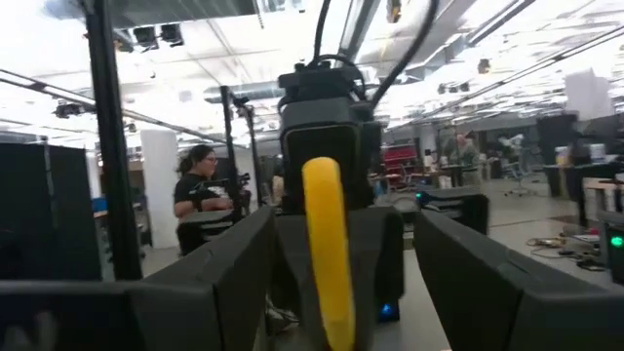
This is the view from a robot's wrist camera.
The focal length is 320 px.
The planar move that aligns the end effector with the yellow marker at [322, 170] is 0.7 centimetres to the left and 2.3 centimetres up.
